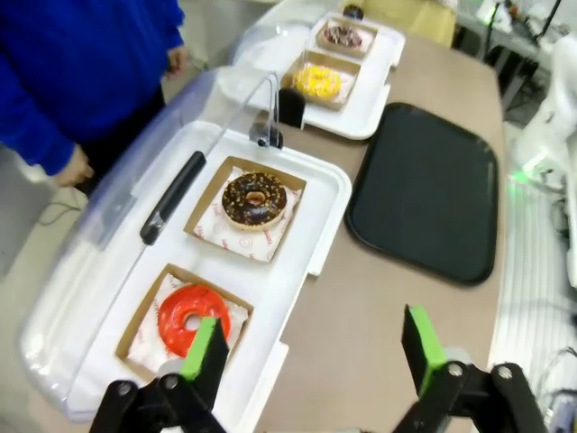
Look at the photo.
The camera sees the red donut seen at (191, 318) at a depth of 0.38m.
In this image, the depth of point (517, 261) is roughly 0.63m.
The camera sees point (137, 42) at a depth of 0.54m.
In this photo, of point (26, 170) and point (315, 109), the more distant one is point (26, 170).
